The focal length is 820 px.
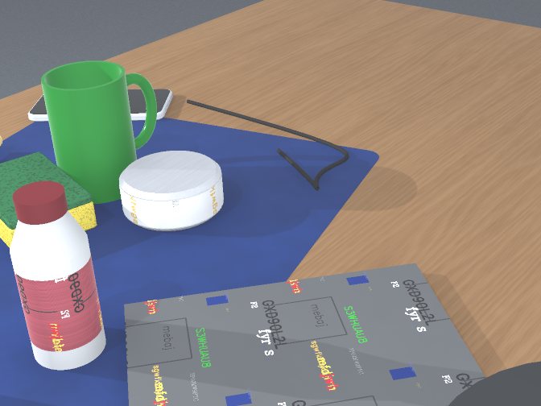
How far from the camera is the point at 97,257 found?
640 mm

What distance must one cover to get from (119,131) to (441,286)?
29.7cm

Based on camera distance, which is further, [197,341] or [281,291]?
[281,291]

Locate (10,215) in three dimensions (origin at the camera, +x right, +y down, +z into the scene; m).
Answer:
(-0.201, 0.010, 0.641)

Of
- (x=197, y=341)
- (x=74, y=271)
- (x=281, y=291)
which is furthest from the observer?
(x=281, y=291)

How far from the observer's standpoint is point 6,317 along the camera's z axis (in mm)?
577

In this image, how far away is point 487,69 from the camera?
954mm

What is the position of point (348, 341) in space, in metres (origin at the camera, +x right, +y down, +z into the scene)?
(0.050, 0.088, 0.525)

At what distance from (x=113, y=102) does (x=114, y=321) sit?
20.1 cm

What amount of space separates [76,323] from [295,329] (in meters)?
0.139

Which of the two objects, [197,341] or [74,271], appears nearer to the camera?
[74,271]

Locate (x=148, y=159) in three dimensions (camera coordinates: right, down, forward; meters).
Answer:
(-0.104, -0.037, 0.705)

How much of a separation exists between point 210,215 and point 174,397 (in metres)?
0.216

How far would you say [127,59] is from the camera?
1.034 m

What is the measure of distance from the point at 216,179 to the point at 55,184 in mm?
197

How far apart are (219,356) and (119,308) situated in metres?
0.100

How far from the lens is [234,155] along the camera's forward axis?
784 millimetres

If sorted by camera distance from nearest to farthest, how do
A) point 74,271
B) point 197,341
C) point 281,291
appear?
1. point 74,271
2. point 197,341
3. point 281,291

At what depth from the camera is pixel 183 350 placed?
52.4cm

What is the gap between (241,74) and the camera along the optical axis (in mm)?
972

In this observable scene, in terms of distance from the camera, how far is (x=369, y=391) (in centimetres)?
48.4

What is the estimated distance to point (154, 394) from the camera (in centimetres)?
49.0
